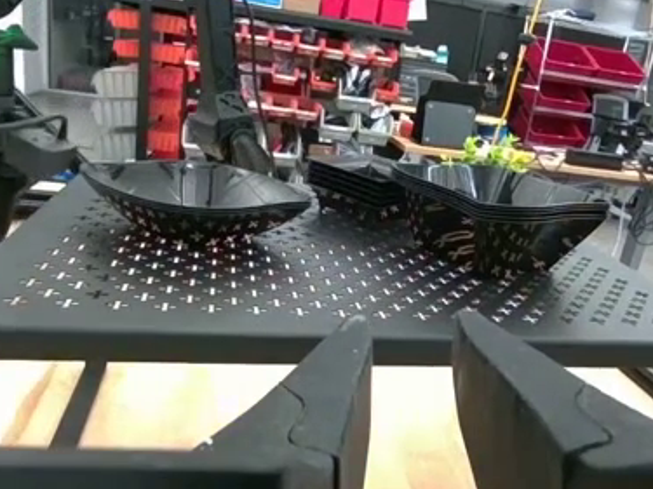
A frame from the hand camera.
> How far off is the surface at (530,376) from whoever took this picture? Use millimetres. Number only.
74
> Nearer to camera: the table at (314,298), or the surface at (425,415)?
table at (314,298)
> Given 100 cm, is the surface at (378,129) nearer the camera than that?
no
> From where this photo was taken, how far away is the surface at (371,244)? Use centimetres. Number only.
29.9
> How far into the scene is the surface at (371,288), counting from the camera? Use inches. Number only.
9.6
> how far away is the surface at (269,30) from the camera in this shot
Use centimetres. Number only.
215.5
